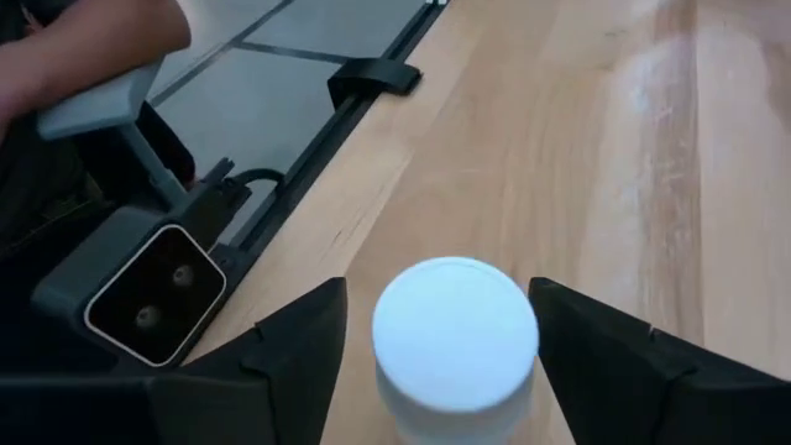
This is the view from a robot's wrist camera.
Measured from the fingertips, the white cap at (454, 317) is 2.5 centimeters away.
